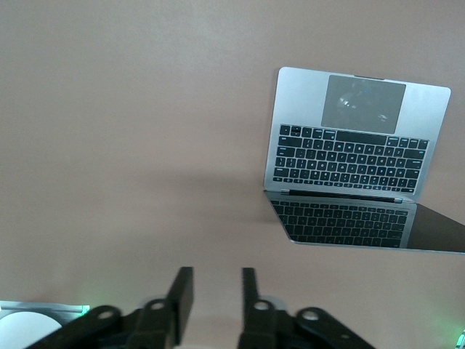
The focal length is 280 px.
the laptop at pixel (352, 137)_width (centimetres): 30.1
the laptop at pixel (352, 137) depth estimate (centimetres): 48.9
